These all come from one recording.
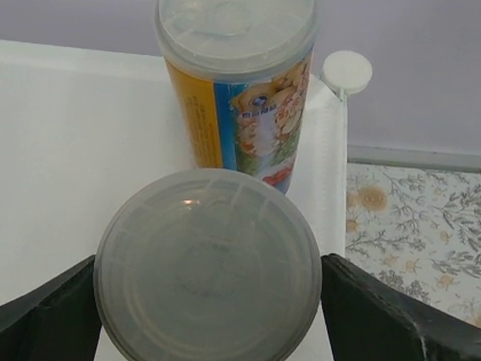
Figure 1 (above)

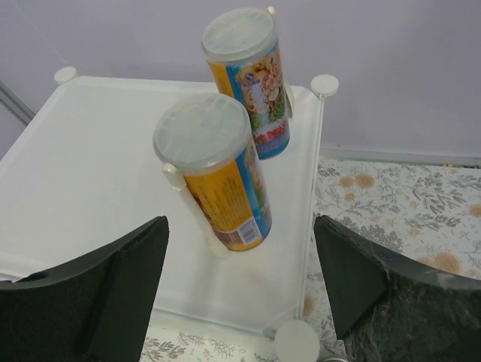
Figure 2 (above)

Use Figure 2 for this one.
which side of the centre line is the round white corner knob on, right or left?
right
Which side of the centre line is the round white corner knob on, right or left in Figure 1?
right
